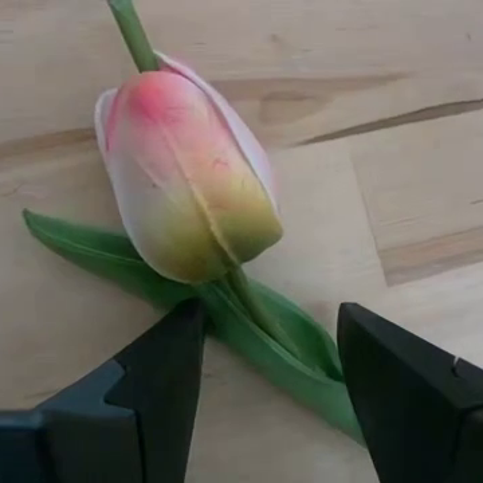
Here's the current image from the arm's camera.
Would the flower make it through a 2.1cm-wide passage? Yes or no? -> no
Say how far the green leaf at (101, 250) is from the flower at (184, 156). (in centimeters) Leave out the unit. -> 4
